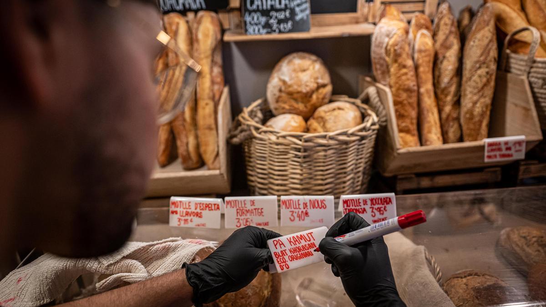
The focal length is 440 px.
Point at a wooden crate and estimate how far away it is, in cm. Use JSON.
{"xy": [201, 176], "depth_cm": 145.3}
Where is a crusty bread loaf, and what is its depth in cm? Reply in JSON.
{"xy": [208, 83], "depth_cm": 156.5}
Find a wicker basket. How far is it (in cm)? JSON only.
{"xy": [305, 154], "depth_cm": 136.1}
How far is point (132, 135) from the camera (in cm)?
50.1
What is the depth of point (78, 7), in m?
0.460
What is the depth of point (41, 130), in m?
0.462
